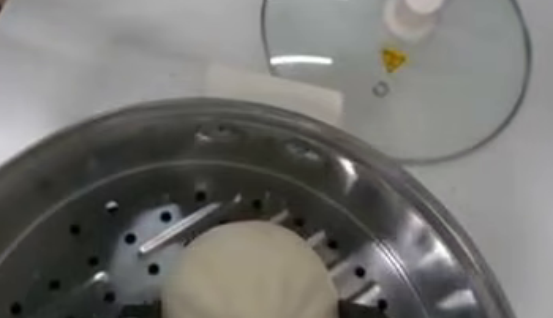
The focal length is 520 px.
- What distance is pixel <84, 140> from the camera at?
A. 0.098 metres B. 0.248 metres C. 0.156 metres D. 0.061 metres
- B
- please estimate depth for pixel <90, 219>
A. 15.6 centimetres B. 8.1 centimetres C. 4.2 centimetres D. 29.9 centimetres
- D
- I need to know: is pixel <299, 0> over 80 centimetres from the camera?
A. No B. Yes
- A
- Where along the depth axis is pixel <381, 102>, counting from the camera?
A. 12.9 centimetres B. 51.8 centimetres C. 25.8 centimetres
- B
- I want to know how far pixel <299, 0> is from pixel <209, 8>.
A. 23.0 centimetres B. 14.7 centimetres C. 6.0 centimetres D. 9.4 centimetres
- D
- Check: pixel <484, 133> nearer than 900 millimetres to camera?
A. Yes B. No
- A
